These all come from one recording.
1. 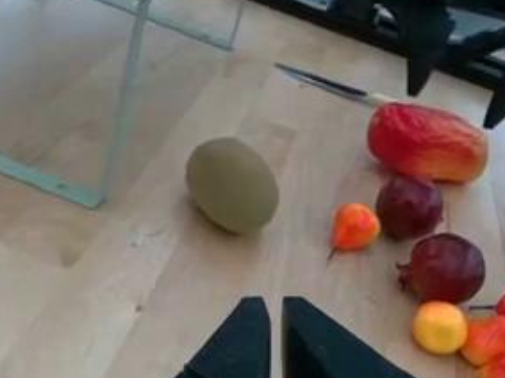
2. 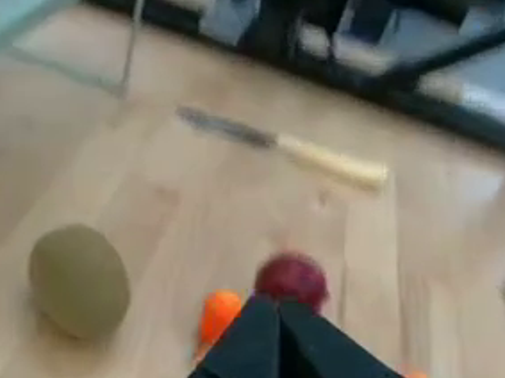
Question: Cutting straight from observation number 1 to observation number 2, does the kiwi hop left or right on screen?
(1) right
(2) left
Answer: 2

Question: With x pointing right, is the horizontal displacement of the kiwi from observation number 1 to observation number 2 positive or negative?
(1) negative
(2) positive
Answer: 1

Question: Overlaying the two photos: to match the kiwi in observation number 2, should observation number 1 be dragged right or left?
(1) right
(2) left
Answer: 2

